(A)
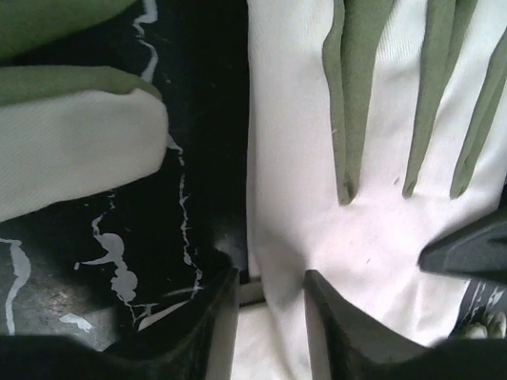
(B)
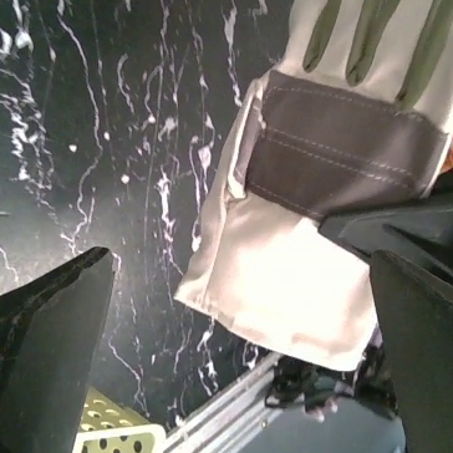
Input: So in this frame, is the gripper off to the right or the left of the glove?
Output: left
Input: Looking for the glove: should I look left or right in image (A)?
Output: left
